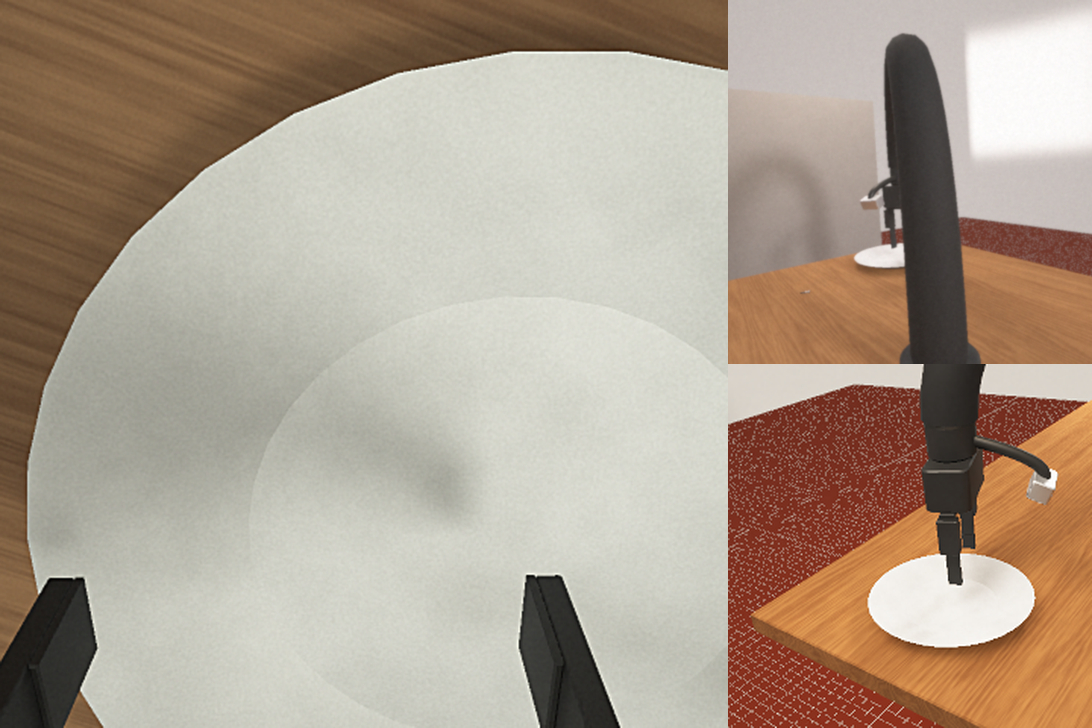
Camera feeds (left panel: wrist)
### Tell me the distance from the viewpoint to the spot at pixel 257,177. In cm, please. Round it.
13 centimetres

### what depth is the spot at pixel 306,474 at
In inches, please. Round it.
7 inches

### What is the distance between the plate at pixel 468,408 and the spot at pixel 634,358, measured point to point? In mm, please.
36 millimetres

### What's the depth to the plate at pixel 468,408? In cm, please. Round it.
16 centimetres

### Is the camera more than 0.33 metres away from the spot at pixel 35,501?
no

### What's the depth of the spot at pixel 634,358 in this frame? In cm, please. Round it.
15 centimetres

